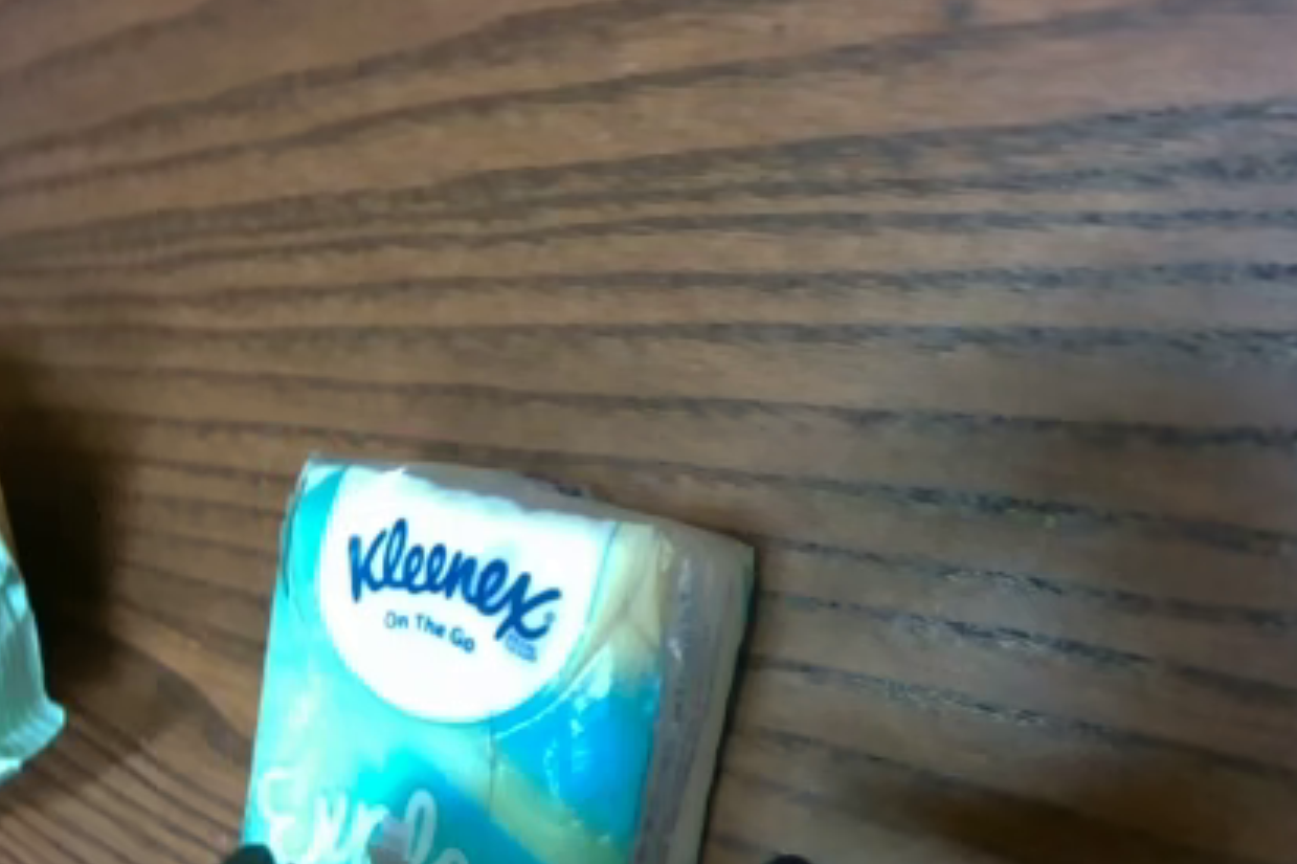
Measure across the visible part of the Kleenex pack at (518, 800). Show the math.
True span ≈ 5.3 cm
Endpoints: (254, 763), (699, 827)
Span in pixels = sqrt((699 - 254)^2 + (827 - 763)^2) = 450 px
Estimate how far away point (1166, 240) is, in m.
0.101
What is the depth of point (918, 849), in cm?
11.2
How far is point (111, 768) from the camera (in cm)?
17.8
